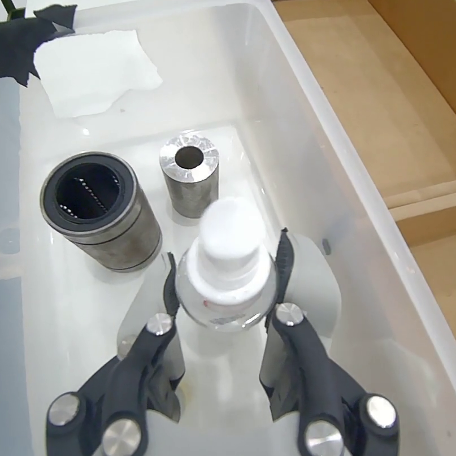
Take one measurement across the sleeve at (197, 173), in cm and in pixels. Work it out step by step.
True span ≈ 3.4 cm
Edge pixels: (166, 183), (218, 167)
Span in the image = √((218 − 166)² + (183 − 167)²) = 54 px
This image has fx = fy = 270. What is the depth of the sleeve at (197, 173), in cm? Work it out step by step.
Distance from the camera = focal length × true span / span in the image = 270 × 3.4 / 54 = 17.0 cm
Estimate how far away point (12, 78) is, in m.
0.159
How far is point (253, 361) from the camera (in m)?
0.181
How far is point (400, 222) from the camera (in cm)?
14.9
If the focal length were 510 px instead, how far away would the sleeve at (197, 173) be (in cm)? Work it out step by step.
Distance from the camera = focal length × true span / span in the image = 510 × 3.4 / 54 = 32.1 cm
